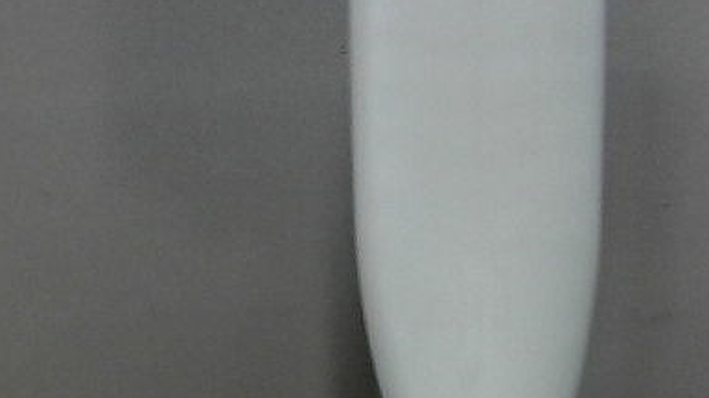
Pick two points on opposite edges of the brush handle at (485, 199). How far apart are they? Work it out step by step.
Actual span ≈ 3.7 cm
Endpoints: (356, 199), (599, 199)
Span in the image = 599 − 356 = 243 px
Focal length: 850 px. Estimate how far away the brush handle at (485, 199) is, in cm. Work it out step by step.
Depth = focal length × actual span ÷ span in the image = 850 × 3.7 ÷ 243 = 12.9 cm
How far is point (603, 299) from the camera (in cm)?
32.2
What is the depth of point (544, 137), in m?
0.12
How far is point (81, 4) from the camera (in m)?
0.33
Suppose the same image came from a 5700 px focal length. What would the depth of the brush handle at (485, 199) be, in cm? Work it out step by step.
Depth = focal length × actual span ÷ span in the image = 5700 × 3.7 ÷ 243 = 86.8 cm
